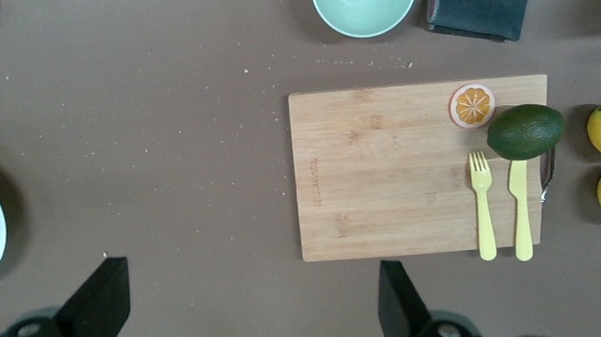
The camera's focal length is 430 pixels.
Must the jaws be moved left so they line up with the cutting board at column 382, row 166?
nope
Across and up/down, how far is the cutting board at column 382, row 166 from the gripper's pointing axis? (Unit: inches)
5.6 in to the right / 2.0 in down
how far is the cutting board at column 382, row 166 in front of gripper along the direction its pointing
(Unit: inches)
about 15.3 in
